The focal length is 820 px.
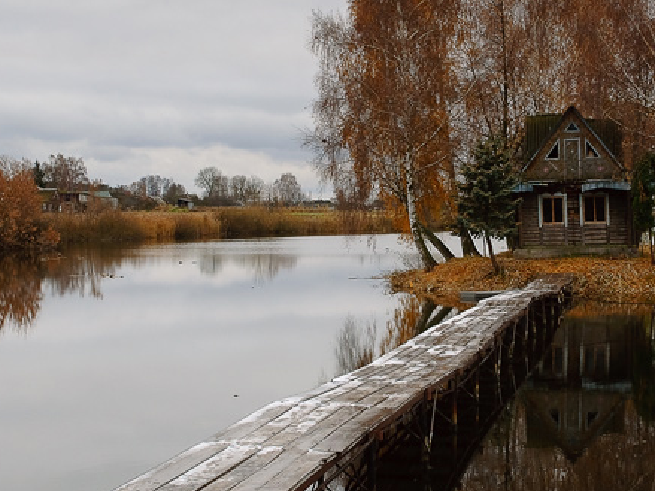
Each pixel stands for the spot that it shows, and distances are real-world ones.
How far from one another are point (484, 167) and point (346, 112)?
506 centimetres

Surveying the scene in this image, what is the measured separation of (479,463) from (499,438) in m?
1.09

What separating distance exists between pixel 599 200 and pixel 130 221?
41.9 metres

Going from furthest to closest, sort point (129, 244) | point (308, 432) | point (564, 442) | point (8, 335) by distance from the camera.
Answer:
point (129, 244)
point (8, 335)
point (564, 442)
point (308, 432)

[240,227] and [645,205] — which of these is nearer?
[645,205]

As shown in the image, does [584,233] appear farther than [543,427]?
Yes

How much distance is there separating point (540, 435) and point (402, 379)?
1985 millimetres

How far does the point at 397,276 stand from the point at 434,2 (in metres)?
9.71

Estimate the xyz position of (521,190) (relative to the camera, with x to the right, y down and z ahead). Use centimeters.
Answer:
(636, -181, 2644)

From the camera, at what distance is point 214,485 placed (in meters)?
5.92

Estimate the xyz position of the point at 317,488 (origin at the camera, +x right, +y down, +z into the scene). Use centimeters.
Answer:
(-8, 207, 700)

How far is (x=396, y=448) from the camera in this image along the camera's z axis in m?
10.0

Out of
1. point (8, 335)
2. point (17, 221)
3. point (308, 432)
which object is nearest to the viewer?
point (308, 432)

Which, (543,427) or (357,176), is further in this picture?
(357,176)

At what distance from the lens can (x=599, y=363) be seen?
1412cm

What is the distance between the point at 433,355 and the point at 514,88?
1809 centimetres

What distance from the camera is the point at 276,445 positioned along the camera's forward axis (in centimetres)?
688

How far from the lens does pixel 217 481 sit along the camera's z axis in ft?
19.8

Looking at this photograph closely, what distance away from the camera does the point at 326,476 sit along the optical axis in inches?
284

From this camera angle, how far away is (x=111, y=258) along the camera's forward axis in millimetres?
44130

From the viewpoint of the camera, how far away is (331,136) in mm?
26716

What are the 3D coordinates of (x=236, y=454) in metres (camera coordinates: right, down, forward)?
(-0.72, 1.68, 6.66)

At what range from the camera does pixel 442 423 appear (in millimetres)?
11149
